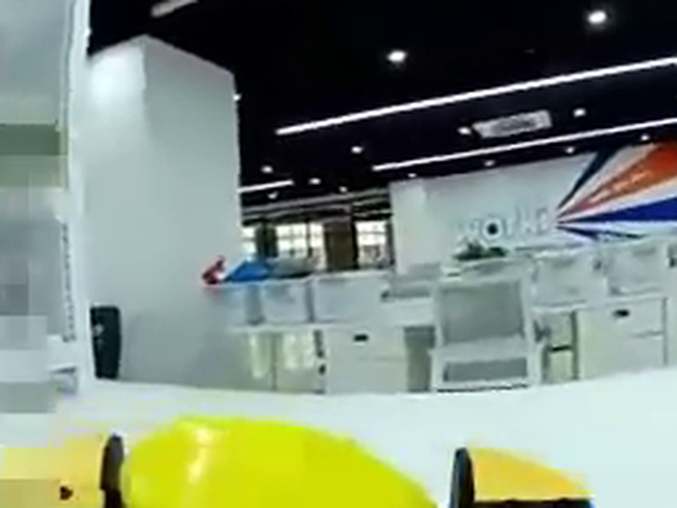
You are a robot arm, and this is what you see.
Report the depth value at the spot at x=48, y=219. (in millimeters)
1278 mm
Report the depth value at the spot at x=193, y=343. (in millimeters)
3031 mm
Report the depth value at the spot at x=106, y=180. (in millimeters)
2933 mm
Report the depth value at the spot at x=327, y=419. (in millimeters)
1031 mm
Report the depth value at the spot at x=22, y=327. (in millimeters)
1276 mm
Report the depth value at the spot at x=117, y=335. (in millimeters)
2638 mm
